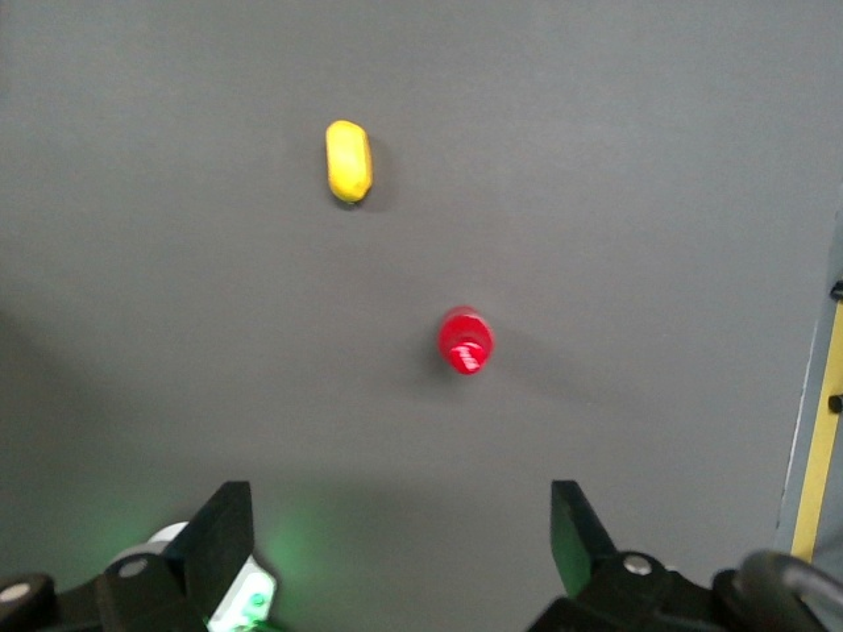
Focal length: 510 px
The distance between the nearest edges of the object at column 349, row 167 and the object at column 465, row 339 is 14.9 cm.
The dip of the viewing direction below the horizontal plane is 84°.
